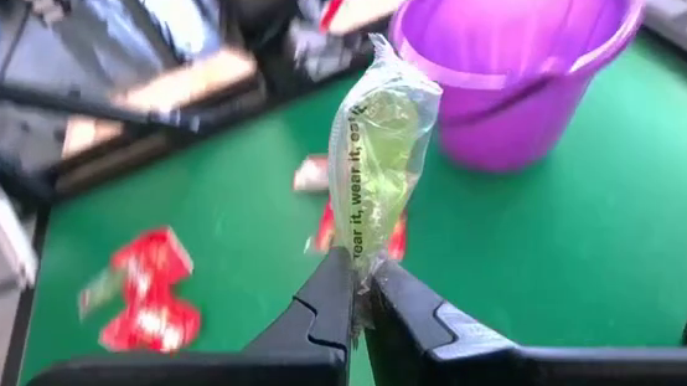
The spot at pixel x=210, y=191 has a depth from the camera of 46 cm.
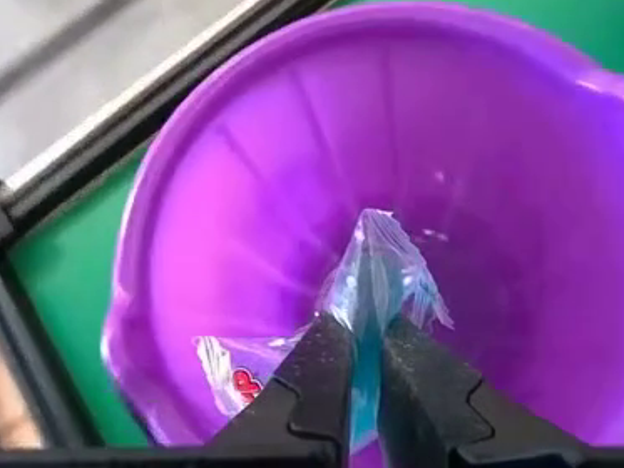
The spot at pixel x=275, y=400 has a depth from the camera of 7 cm.
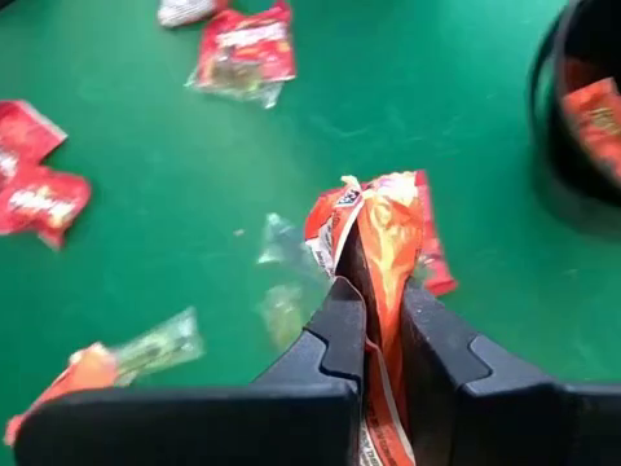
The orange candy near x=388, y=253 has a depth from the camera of 10 cm.
